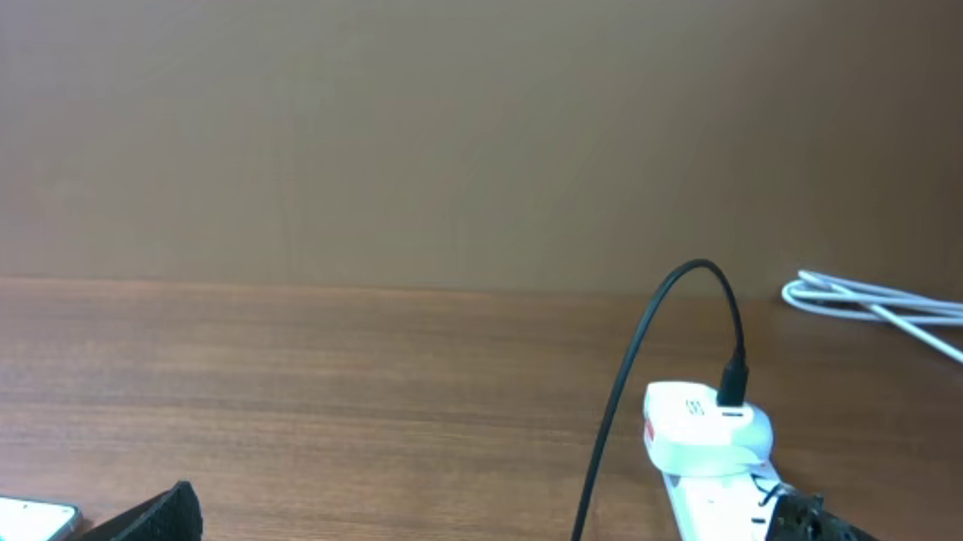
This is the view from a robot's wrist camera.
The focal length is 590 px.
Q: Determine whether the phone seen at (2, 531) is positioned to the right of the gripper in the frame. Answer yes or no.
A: no
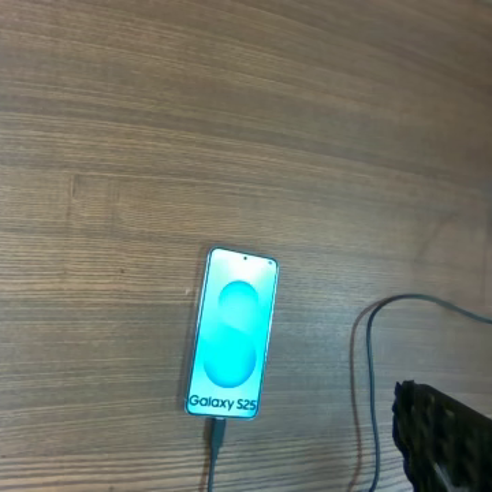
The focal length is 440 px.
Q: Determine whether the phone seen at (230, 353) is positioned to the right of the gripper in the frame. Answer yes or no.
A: yes
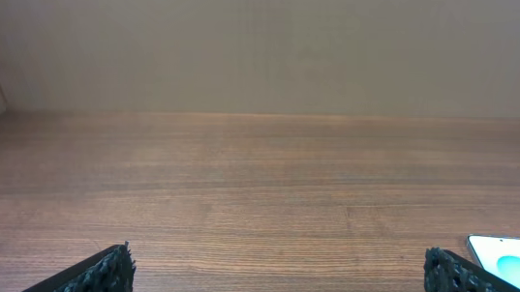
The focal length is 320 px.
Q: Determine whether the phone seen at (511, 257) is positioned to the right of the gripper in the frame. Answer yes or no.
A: yes
